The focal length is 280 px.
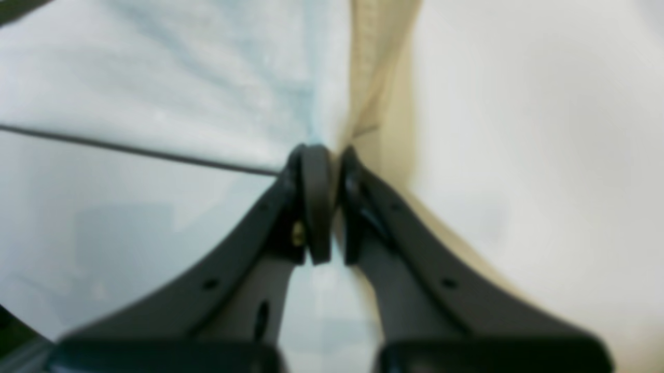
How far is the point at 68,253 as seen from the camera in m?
0.17

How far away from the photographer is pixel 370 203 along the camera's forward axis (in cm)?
8.8

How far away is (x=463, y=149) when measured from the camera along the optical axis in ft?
0.37

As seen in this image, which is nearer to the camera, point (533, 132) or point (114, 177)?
point (533, 132)

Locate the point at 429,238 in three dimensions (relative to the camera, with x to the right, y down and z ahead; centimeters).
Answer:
(2.5, 1.3, 7.2)

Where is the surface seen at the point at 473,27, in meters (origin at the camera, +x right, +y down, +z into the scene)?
(0.053, -0.060, 0.106)

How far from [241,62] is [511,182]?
0.12m

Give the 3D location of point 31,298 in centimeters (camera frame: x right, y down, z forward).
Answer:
(-19.7, 7.3, 18.2)

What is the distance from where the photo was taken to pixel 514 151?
0.362 feet

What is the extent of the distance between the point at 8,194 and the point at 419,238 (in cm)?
24.3

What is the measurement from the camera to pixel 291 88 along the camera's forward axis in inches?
4.82

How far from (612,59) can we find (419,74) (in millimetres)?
66

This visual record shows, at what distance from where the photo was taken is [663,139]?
0.10 metres

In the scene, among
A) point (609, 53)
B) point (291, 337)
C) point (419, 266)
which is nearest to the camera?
point (419, 266)

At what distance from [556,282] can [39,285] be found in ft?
0.94

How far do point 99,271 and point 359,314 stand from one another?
0.501 ft

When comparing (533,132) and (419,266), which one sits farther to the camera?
(533,132)

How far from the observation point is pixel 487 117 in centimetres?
11.0

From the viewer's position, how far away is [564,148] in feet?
0.35

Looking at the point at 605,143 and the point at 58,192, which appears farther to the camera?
the point at 58,192

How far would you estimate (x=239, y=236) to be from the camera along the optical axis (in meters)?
0.07

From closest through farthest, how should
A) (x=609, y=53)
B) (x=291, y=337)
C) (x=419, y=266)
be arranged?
1. (x=419, y=266)
2. (x=609, y=53)
3. (x=291, y=337)
